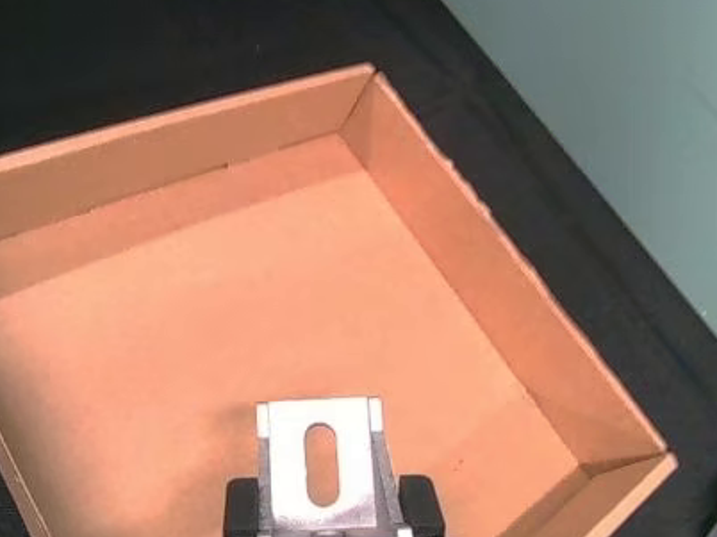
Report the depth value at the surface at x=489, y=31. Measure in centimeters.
Approx. 74.8cm

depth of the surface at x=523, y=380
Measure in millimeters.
Approx. 310mm

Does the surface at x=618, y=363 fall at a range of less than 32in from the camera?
Yes

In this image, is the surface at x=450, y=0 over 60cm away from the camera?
Yes

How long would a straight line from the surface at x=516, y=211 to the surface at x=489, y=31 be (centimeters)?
Approx. 44.4cm

